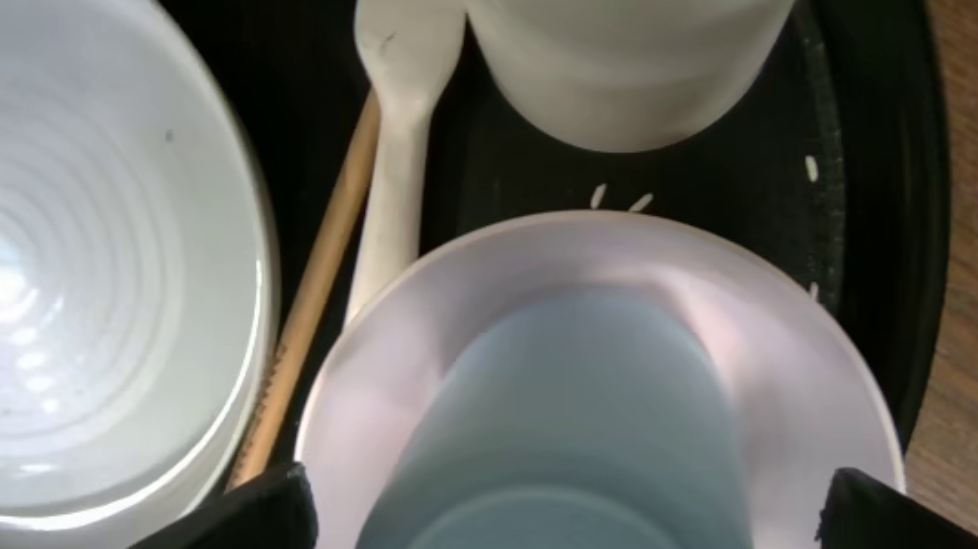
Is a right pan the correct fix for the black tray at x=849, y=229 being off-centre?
Yes
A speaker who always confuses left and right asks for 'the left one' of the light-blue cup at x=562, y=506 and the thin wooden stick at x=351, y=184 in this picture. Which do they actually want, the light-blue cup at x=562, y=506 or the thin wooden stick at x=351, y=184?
The light-blue cup
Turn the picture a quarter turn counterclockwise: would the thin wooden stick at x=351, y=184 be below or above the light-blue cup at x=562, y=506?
Below
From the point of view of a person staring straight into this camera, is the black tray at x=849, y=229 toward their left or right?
Left
